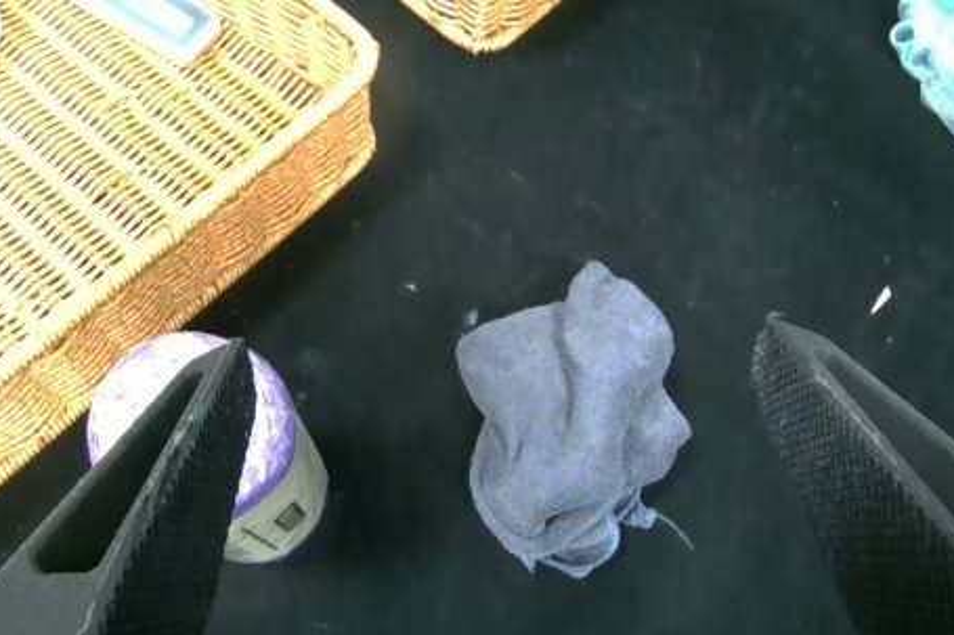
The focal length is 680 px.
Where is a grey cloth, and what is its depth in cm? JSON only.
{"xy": [583, 432], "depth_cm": 26.7}
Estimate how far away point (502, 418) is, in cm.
28.2
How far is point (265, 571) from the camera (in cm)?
29.4
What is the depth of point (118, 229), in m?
0.34
